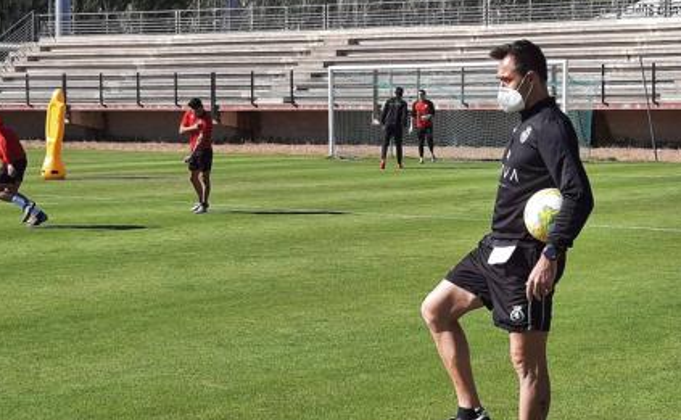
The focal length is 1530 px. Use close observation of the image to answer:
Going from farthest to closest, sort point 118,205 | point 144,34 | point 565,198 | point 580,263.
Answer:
point 144,34 > point 118,205 > point 580,263 > point 565,198

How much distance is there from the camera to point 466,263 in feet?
24.8

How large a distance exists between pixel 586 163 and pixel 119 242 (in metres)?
21.9

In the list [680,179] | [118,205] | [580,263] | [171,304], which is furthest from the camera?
[680,179]

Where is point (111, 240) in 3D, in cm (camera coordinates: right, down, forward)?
(-271, 36, 1824)

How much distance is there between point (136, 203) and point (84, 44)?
36.5m

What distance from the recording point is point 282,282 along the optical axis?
1436 centimetres

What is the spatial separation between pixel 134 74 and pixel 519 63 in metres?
47.9

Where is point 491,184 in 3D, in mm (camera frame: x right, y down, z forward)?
(2879, -490, 29155)

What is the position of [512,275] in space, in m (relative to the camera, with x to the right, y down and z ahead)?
(0.80, 0.31, 7.11)

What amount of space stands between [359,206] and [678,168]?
13.9 metres

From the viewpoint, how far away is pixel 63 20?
5981 cm

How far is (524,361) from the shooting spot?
7.00 m

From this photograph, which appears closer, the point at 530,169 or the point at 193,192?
the point at 530,169

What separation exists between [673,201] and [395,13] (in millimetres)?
37411

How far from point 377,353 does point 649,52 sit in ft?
123

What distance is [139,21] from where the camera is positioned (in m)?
65.1

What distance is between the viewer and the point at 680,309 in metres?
12.5

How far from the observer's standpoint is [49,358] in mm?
10487

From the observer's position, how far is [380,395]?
30.2 ft

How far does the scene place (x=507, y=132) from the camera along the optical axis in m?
44.0

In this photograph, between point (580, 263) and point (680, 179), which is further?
point (680, 179)

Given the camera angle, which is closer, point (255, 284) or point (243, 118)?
point (255, 284)
